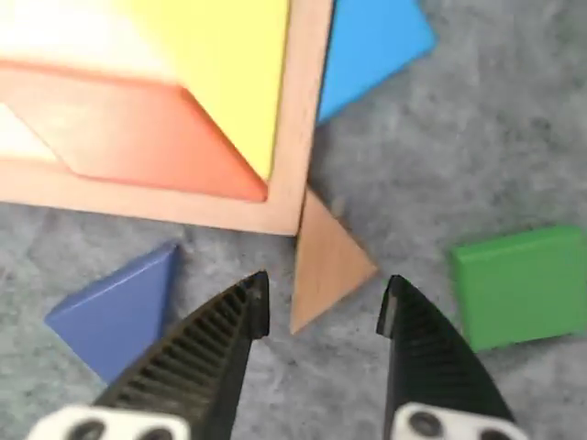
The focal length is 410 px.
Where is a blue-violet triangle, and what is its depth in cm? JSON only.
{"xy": [119, 308], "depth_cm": 12.2}
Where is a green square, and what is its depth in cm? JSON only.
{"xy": [524, 285], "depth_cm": 12.2}
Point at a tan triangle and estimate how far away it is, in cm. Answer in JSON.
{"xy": [326, 262], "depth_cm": 11.9}
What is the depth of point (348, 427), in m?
0.15
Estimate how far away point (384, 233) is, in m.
0.12
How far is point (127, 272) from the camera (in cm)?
12.1
